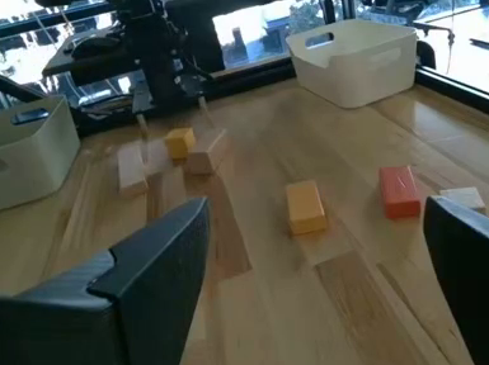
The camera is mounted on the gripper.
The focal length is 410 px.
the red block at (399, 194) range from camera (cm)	35.8
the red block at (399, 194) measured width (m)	0.028
